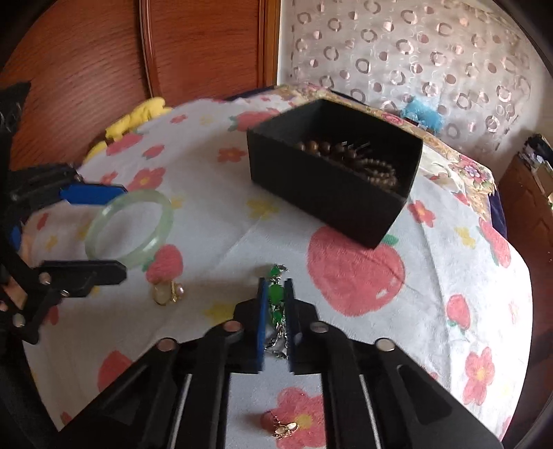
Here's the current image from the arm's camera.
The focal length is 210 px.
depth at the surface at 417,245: 15.8 centimetres
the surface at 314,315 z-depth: 8.7 centimetres
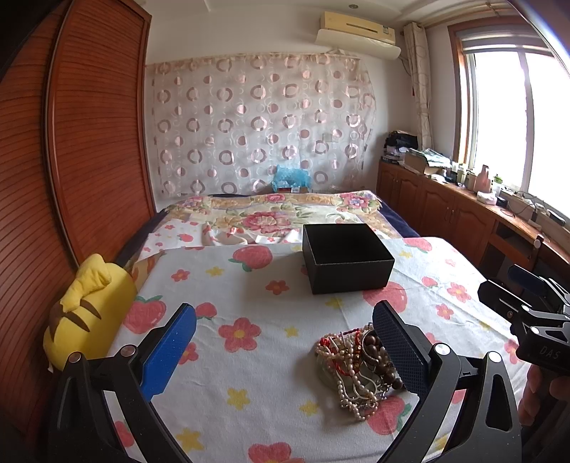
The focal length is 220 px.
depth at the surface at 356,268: 30.4 centimetres
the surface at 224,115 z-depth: 176.6 centimetres
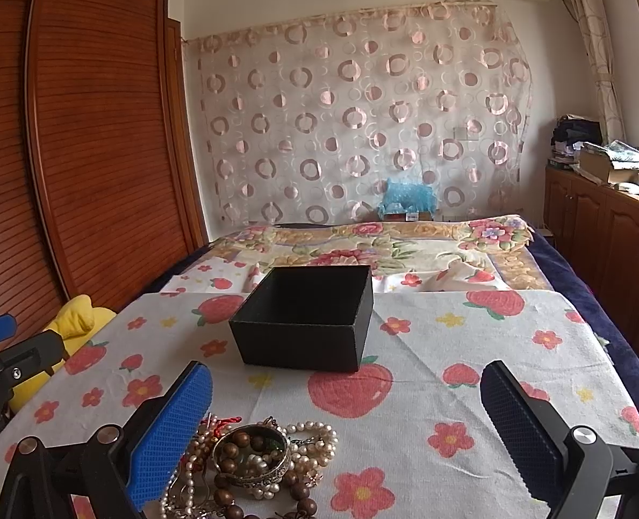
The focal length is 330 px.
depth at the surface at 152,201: 122.1 centimetres
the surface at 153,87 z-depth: 114.6 centimetres
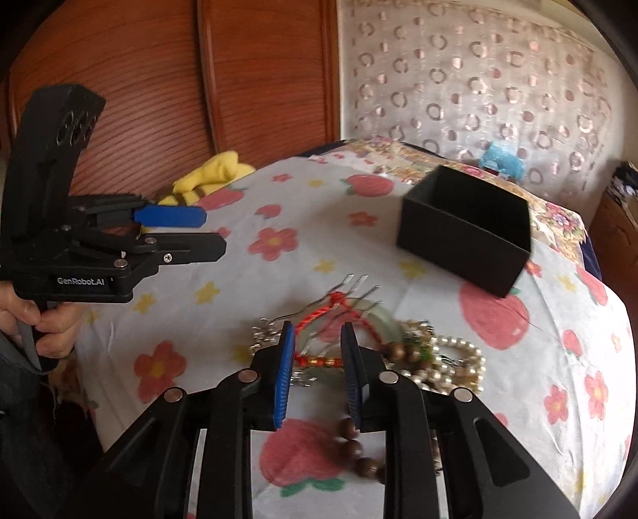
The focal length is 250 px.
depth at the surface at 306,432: 12.5 centimetres
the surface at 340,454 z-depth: 11.2 centimetres
